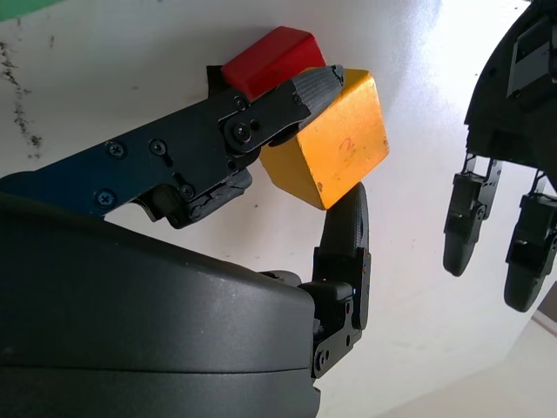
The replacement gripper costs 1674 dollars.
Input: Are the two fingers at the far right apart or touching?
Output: The two fingers at the far right are apart.
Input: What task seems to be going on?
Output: Grasping or handling colored blocks
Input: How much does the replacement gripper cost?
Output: 1674 dollars
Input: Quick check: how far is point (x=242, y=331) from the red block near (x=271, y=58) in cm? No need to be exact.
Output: roughly 16 cm
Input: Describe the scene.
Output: Black robotic fingers reach around a yellow-orange block, with a red block right beside it. They are above a pale, smooth surface with dark scuff marks on the left. More black mechanical fingers are visible on the right, and a bit of green shows in the top left corner.
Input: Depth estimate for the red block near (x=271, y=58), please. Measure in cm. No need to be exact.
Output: roughly 19 cm
